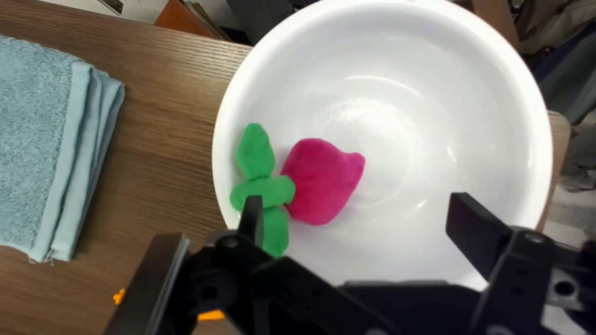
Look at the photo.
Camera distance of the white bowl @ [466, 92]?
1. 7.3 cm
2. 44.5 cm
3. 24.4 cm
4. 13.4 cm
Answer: 3. 24.4 cm
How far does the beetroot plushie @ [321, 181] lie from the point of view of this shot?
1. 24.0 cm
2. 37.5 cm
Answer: 1. 24.0 cm
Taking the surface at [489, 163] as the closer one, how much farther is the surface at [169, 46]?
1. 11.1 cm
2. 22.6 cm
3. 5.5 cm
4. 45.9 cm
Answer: 3. 5.5 cm
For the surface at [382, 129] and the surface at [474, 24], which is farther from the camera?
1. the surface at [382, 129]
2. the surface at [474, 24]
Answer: 1. the surface at [382, 129]
